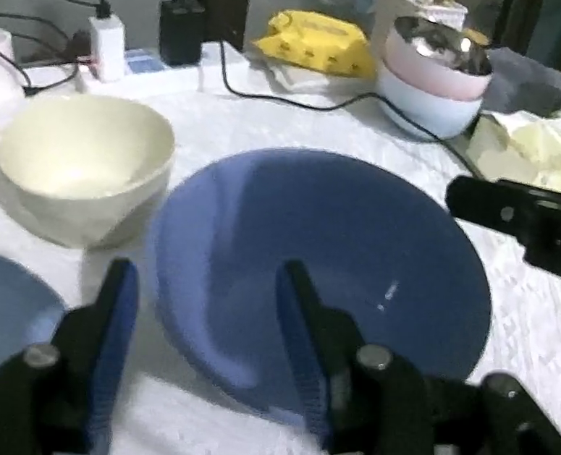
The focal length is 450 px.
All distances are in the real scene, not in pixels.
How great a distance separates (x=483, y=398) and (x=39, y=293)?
0.21 m

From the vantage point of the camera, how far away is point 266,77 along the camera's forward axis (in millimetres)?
505

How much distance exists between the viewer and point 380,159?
0.42 m

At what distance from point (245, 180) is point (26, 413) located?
0.664ft

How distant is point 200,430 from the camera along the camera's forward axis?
210 mm

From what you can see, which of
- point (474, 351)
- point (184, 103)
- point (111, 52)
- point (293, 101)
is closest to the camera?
point (474, 351)

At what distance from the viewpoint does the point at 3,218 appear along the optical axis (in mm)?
275

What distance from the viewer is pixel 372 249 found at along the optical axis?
10.53 inches

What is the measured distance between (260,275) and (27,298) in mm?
137

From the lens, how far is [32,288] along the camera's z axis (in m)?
0.21

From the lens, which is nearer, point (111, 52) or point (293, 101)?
point (111, 52)

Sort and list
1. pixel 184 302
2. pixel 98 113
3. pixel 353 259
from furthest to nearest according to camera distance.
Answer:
pixel 98 113
pixel 353 259
pixel 184 302

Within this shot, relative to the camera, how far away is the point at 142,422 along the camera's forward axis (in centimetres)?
20.5

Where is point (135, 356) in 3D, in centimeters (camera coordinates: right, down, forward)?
(-7.8, 7.4, 23.2)

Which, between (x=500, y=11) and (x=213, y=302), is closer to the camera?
(x=213, y=302)

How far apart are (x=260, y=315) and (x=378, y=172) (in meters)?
0.11

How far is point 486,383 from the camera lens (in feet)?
0.26

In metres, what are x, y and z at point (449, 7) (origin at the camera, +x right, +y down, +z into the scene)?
(0.234, -0.275, 0.504)

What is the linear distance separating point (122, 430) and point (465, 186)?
0.644 ft

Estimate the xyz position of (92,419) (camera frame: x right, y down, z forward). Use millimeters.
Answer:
(-33, 37, 73)

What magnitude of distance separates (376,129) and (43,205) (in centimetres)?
34.7

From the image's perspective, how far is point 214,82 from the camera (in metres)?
0.46

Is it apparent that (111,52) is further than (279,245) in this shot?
Yes
